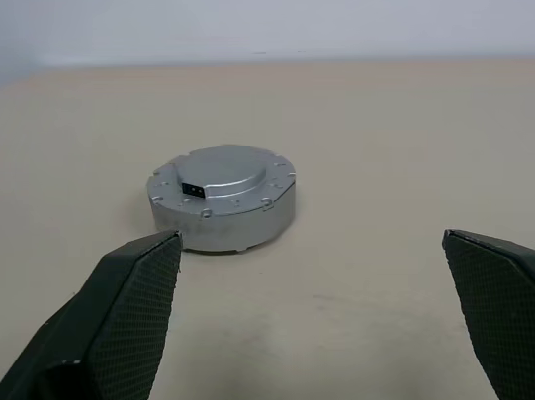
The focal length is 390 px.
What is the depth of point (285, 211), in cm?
23.3
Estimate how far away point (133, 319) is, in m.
0.069
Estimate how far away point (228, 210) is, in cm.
20.9
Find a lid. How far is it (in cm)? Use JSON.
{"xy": [223, 194], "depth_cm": 21.7}
